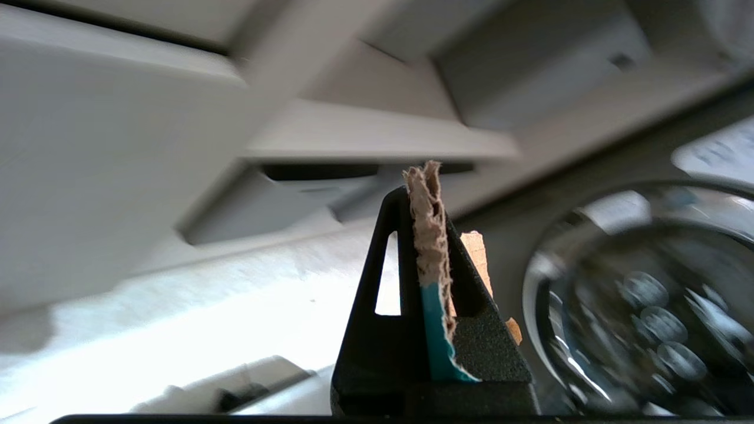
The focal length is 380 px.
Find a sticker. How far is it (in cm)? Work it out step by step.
Pixel: (619, 212)
Edge pixels: (612, 194), (622, 229)
Size in pixels = √((622 − 612)² + (229 − 194)²) = 36 px
True size ≈ 7.4 cm
Depth = focal length × true size ÷ size in pixels = 380 × 7.4 ÷ 36 = 78.1 cm
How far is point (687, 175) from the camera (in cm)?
69.3
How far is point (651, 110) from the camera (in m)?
0.71
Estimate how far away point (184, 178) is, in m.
0.29
